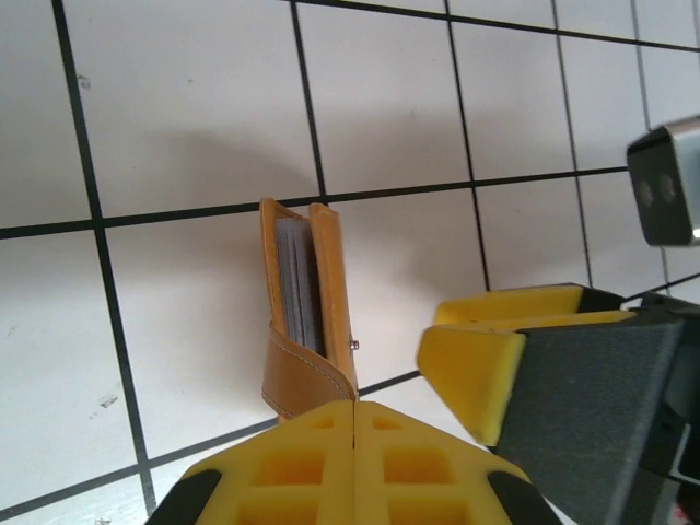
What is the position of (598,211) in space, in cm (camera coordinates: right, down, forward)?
(18.5, -3.9, 31.7)

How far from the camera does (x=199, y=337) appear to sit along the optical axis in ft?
0.611

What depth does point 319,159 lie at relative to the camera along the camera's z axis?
215mm

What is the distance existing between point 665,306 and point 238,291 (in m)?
0.162

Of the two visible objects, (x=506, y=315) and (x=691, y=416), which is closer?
(x=691, y=416)

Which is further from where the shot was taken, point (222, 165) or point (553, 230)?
point (553, 230)

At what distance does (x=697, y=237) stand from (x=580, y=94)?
8.25 inches

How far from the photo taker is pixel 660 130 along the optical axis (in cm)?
14.8

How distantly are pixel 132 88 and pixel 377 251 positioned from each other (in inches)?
5.26

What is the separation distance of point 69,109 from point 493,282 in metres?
0.233

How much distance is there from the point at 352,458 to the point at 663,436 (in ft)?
0.313

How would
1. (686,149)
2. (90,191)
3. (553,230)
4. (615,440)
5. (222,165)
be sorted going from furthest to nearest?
(553,230), (222,165), (90,191), (686,149), (615,440)

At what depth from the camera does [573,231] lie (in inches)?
11.90

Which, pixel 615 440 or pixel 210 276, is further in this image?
pixel 210 276

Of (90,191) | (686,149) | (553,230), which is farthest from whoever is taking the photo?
(553,230)

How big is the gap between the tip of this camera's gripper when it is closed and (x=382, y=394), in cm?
13.9

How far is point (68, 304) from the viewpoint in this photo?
0.165 metres

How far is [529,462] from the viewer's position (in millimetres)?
117

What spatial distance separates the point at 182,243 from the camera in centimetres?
18.4

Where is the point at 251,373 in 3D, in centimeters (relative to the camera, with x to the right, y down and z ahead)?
(-4.4, 4.9, 19.6)

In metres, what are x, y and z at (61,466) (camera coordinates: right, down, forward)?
(-0.108, 0.076, 0.162)

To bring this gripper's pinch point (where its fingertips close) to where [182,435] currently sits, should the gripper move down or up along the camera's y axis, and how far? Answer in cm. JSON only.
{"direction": "down", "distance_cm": 3.8}

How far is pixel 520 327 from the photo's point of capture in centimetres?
12.6

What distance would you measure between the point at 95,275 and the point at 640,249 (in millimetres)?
373

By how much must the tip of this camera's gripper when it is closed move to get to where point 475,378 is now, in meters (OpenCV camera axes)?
(0.036, -0.001, 0.032)

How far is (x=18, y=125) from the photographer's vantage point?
0.159 m

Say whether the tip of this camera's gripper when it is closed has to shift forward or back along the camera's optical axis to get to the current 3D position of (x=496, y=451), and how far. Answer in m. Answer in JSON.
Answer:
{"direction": "forward", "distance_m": 0.027}
